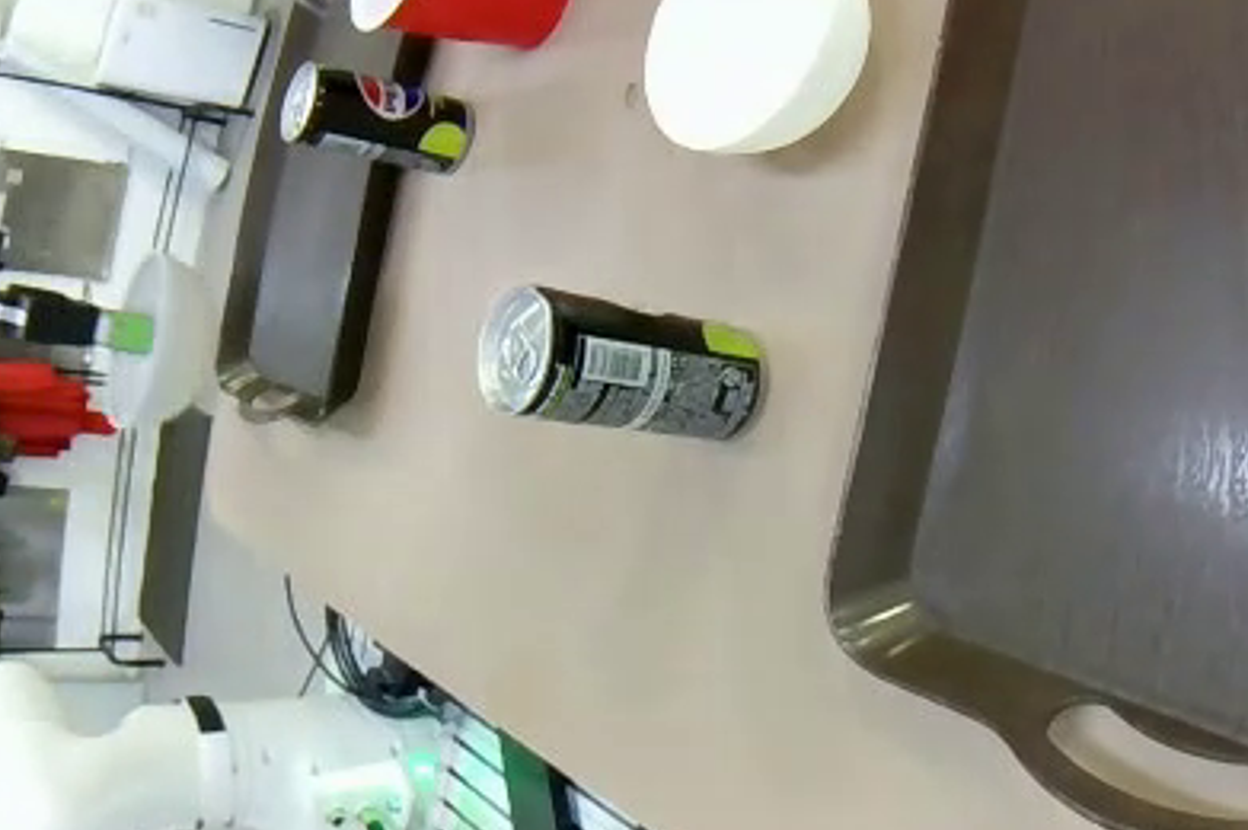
For the can at (569,359), is its width over 100 millimeters?
No
How much length does the can at (569,359) have? No need to be exact.
121 millimeters
What depth does the camera see the white bowl at (761,27) at? No need to be exact.
436 millimeters
